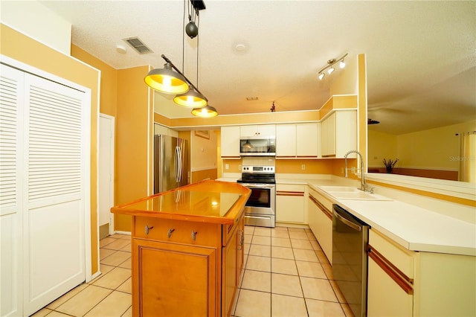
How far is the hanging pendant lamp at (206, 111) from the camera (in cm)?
221.3
